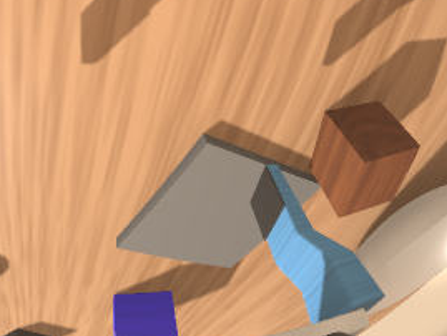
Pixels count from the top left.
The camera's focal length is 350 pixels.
Q: What is the depth value of the block located at column 361, row 157? Measure in mm. Reply in plain English.
A: It's roughly 148 millimeters from the lens.
Q: distance camera the bowl located at column 431, row 243
Measure in mm. Reply in plain English.
A: Roughly 341 millimeters.
Q: Given 84 millimeters, is the tile located at column 208, row 207 nearer the camera than that?
A: No.
Q: Estimate, in the real 3D scene, the distance from the block located at column 361, row 157 to the bowl located at column 431, row 243. Measure in mm. Reply in plain English.
A: About 272 millimeters apart.
Q: Which is further off, the spot at pixel column 37, row 221 or the spot at pixel column 84, row 271? Reply in plain English.
A: The spot at pixel column 84, row 271 is the more distant one.
Q: Give me the range from the camera to the spot at pixel column 90, row 230. Measure in mm. Reply in plain English.
A: 184 millimeters or so.
